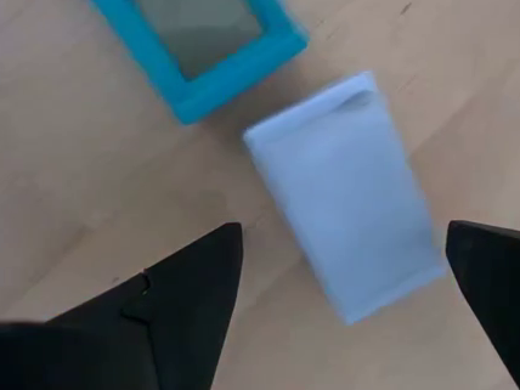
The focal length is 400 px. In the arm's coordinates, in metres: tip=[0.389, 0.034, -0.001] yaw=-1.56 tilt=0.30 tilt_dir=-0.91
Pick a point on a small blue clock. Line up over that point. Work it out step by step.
Small blue clock: at (191, 9)
Spot straight below the gripper: (351, 240)
Error right in the picture ≈ -0.040 m
Error up in the picture ≈ 0.059 m
Picture right, in the arm's axes = (cos(yaw), sin(yaw)) = (cos(-1.56), sin(-1.56)) = (0.011, -1.000)
Picture up, in the arm's axes = (-sin(yaw), cos(yaw)) = (1.000, 0.011)
Move = error right × picture right + error up × picture up = -0.040 × (0.011, -1.000) + 0.059 × (1.000, 0.011) = (0.059, 0.041) m
Goal = tip + move = (0.389, 0.034) + (0.059, 0.041) = (0.448, 0.075) m
Distance to move = √(0.059² + 0.041²) = 0.072 m
Lined up before moving (within 0.02 m)? 0.072 ≥ 0.02, so no
